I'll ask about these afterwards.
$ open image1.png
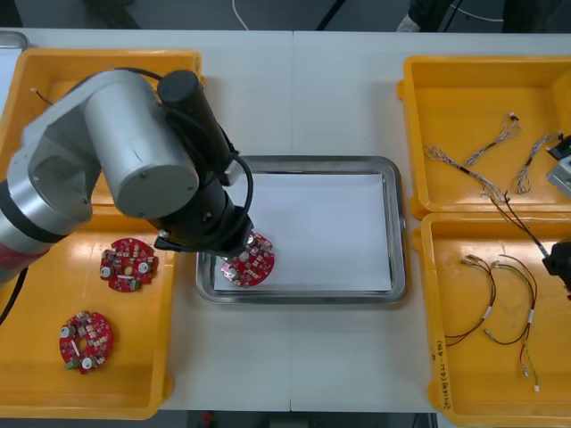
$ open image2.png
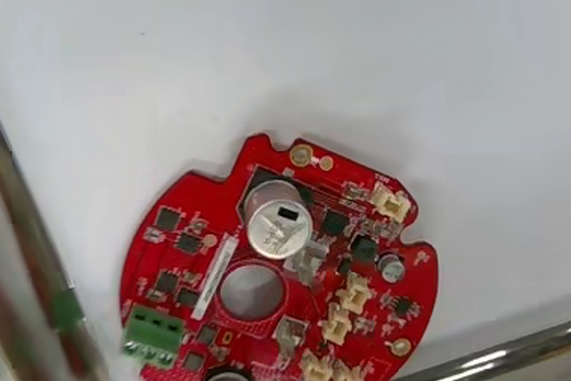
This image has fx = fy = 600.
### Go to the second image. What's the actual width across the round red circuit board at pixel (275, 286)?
Probably around 9.0cm.

